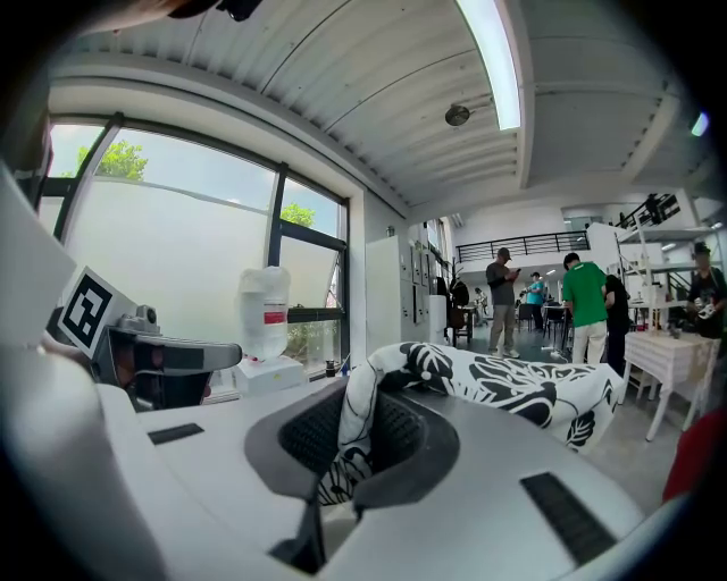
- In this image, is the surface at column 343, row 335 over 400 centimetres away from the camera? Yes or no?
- No.
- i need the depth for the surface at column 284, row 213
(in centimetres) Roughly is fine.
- Estimated at 152 centimetres.
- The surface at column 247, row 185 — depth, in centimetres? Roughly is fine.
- Its depth is about 121 centimetres.
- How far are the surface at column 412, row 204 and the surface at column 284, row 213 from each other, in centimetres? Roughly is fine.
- Roughly 215 centimetres.
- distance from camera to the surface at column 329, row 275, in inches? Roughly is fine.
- Somewhere near 77 inches.
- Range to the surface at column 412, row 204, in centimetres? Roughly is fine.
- Approximately 269 centimetres.
